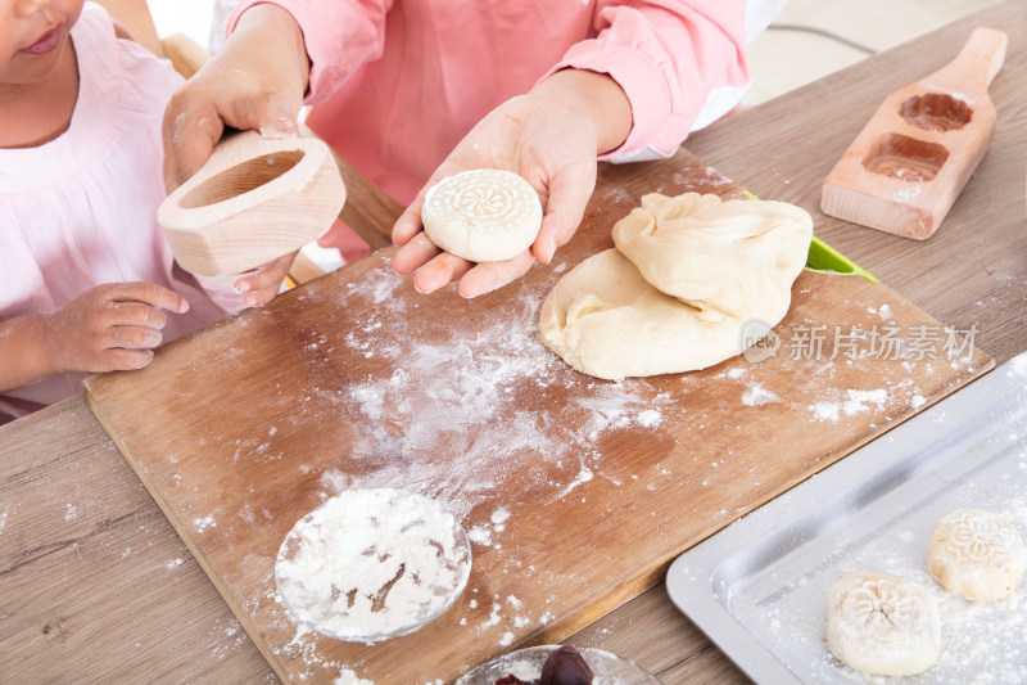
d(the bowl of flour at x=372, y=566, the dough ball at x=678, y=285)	0.29 m.
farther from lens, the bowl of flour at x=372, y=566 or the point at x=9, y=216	The point at x=9, y=216.
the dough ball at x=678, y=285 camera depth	0.91 m.
